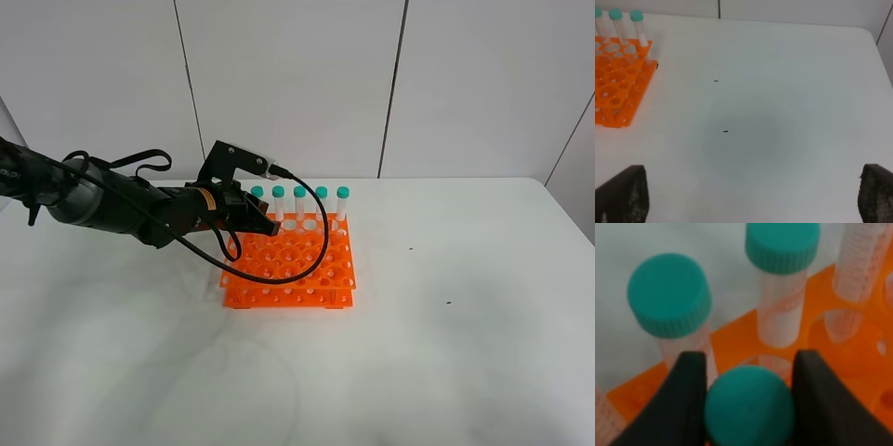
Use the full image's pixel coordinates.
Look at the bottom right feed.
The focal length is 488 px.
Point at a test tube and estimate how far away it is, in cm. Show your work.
Location: (749, 415)
Edges: (704, 412), (794, 412)
Span in pixels = 794 - 704 = 90 px
Real span ≈ 1.9 cm
Distance = focal length * real span / span in pixels = 488 * 1.9 / 90 = 10.3 cm
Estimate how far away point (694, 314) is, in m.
0.124
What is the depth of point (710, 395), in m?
0.107
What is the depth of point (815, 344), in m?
0.199
